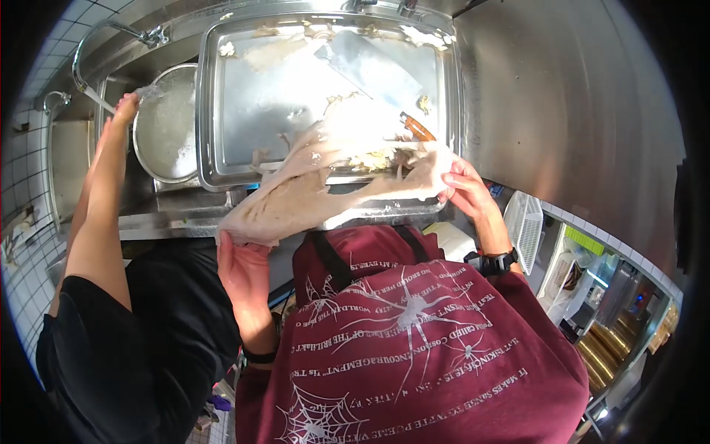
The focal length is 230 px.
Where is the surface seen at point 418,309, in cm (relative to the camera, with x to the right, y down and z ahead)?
(8.8, 11.1, 24.7)

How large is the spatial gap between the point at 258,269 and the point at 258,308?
57 millimetres

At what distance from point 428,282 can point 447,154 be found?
20.5 centimetres

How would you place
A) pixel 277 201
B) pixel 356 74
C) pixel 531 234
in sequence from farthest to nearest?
1. pixel 531 234
2. pixel 356 74
3. pixel 277 201

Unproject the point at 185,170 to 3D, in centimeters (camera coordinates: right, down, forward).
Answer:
(-48.5, -14.2, 56.1)

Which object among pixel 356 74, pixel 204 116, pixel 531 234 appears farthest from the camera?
pixel 531 234

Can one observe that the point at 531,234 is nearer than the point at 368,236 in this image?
No

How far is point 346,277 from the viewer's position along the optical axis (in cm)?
37.3

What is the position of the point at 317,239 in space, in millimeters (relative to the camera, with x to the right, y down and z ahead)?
(-59, 49, 494)

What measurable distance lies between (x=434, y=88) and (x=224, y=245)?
53.4cm

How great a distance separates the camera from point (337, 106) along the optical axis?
1.407ft

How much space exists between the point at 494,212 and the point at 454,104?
27.9 cm

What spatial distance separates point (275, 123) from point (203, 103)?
6.63 inches

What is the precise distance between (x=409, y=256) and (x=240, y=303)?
0.296 m

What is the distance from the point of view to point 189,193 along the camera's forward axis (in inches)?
27.88

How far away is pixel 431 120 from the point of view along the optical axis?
0.470 metres

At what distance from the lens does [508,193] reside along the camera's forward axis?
43.89 inches

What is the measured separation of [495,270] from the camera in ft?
1.125

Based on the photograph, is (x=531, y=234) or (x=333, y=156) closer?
(x=333, y=156)

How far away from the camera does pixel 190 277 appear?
352 mm

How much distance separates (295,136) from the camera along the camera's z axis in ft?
1.420

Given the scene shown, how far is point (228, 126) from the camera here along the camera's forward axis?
0.407 meters

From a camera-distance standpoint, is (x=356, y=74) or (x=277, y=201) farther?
(x=356, y=74)
